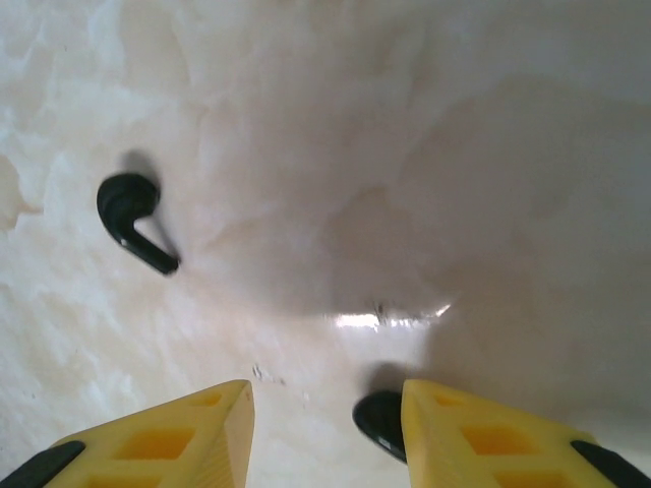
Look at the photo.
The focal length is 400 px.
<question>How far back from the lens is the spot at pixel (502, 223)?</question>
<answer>3.0 inches</answer>
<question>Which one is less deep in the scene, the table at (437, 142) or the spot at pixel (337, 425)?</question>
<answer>The table at (437, 142)</answer>
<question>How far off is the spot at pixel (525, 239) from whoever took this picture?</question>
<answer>3.0 inches</answer>
